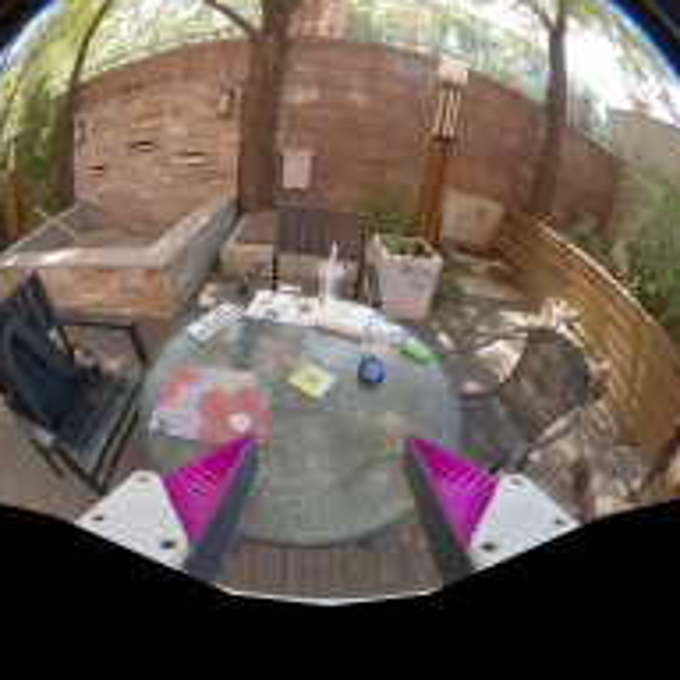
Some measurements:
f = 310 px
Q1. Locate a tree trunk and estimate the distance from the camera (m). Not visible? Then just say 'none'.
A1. column 270, row 72, 2.18 m

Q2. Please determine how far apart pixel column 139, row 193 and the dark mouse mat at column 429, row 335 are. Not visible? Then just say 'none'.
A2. none

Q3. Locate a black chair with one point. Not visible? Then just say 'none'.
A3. column 97, row 416

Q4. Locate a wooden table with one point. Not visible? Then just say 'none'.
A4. none

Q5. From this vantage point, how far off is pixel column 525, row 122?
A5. 2.64 m

